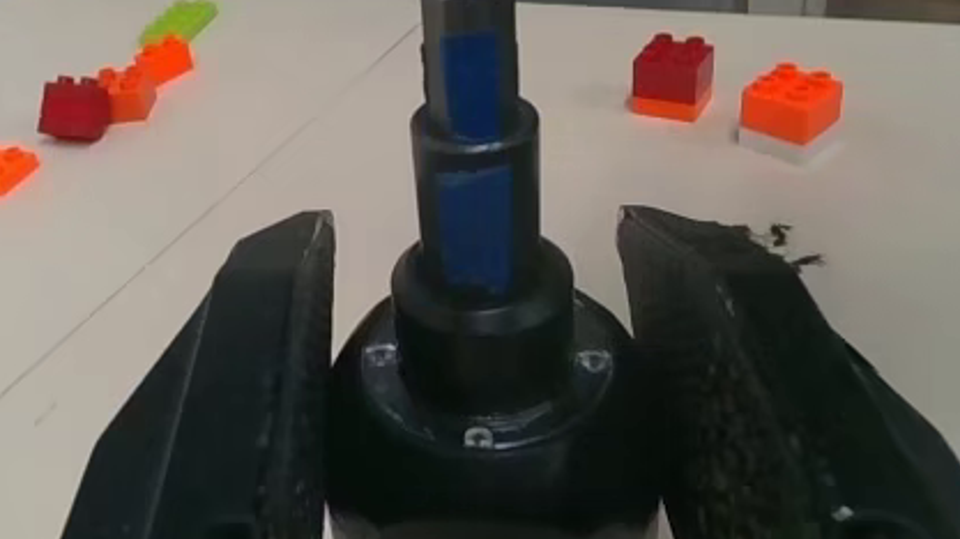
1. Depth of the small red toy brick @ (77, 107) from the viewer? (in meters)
around 0.449 m
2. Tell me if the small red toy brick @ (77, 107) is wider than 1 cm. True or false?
true
